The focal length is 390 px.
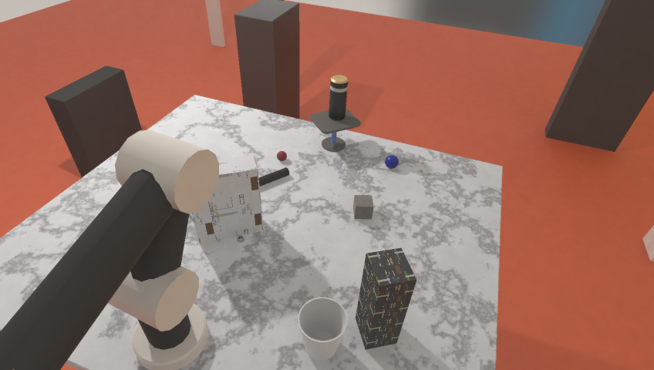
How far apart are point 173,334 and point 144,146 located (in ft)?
1.154

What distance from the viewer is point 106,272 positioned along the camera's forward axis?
500 mm

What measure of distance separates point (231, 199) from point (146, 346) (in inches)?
13.50

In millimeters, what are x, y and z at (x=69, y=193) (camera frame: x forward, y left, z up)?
(1090, 712, -22)

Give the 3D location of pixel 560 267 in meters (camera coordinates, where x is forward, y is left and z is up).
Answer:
(2.033, -1.201, -0.423)

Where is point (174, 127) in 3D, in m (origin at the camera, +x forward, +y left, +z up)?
(1.362, 0.525, 0.198)

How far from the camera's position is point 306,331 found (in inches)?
30.73

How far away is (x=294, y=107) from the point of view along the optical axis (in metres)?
2.636

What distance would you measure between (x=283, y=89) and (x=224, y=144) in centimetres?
116.9

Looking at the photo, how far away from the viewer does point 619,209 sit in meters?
2.396

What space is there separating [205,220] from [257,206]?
0.125 m

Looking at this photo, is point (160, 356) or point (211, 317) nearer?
point (160, 356)

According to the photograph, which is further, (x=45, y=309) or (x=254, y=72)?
(x=254, y=72)

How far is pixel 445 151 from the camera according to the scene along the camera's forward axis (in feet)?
9.129

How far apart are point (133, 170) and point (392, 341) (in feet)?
1.877

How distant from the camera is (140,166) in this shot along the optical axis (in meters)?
0.577

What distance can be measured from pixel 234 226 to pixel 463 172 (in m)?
0.724

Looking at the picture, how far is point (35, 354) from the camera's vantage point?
437 mm

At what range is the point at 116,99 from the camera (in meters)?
2.314

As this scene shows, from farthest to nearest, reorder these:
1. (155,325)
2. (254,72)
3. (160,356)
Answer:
(254,72) → (160,356) → (155,325)

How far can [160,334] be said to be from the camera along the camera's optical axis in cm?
69.8

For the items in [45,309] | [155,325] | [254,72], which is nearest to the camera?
[45,309]
